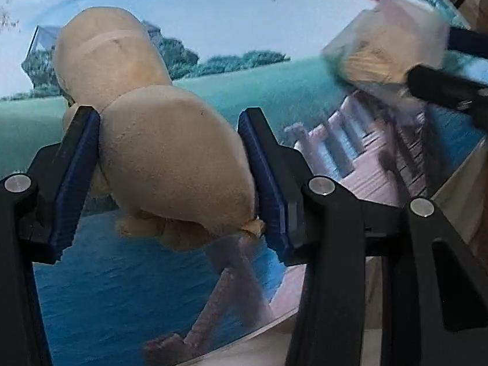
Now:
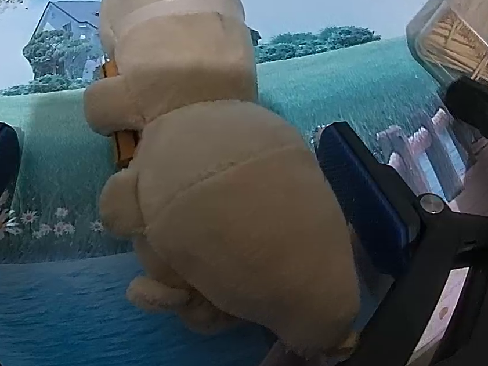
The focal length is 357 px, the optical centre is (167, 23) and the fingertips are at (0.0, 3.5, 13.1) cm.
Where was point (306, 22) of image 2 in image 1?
[232, 47]
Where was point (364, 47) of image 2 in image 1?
[277, 66]
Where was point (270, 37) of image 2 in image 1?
[206, 58]
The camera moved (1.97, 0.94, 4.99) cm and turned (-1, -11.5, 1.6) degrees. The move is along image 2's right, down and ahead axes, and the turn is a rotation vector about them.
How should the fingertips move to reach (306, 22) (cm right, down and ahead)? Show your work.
Match in image 1: (232, 47)
Lens distortion: small
Corrected for the turn = (232, 47) rotated by (1, 11.5, -1.6) degrees = (310, 39)
Parallax in y = 39 − 22 = 17 px
Pixels from centre = 39 − 23 = 16 px
Depth = (focal length × move down − pixels from centre × move ahead) / parallax = (357 × 0.94 − 16 × 4.99) / 17 = (335.58 − 79.84) / 17 = 255.74 / 17 = 15.0 cm
Right of the camera ≈ 6.2 cm
Down from the camera ≈ 0.0 cm
Offset = (right, down, depth) − fingertips = (6.2, 0.0, 15.0) − (0.0, 3.5, 13.1) = (6.2, -3.5, 1.9) cm
Between the fingers? no
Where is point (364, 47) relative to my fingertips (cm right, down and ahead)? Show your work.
Match in image 1: (277, 66)
Lens distortion: significant, but it mostly cancels in the depth
Corrected for the turn = (277, 66) rotated by (1, 11.5, -1.6) degrees = (363, 59)
Parallax in y = 59 − 47 = 12 px
Pixels from centre = 59 − 23 = 36 px
Depth = (focal length × move down − pixels from centre × move ahead) / parallax = (357 × 0.94 − 36 × 4.99) / 12 = (335.58 − 179.64) / 12 = 155.94 / 12 = 13.0 cm
Right of the camera ≈ 8.1 cm
Down from the camera ≈ 1.0 cm
Offset = (right, down, depth) − fingertips = (8.1, 1.0, 13.0) − (0.0, 3.5, 13.1) = (8.1, -2.5, -0.1) cm
Between the fingers? no
